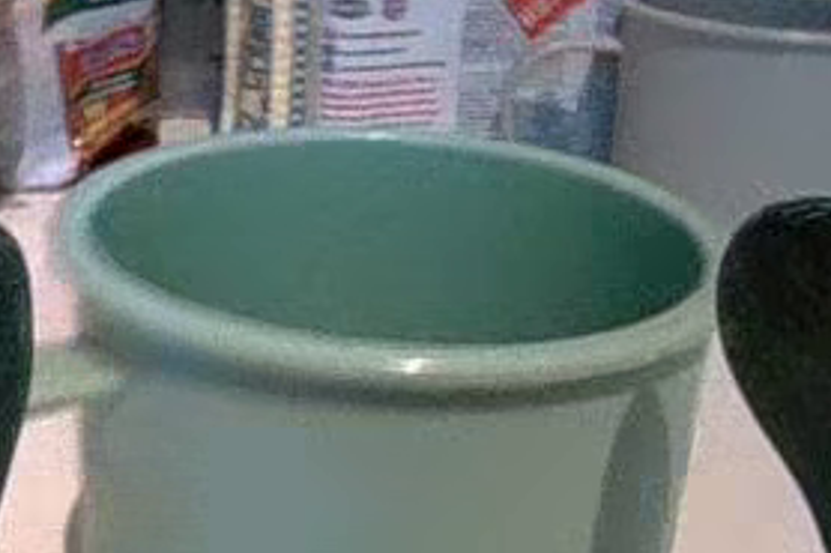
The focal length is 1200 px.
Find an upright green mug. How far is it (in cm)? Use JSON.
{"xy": [378, 488], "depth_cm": 12.8}
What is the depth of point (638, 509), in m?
0.136
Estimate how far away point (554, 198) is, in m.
0.190
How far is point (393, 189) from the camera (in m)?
0.198
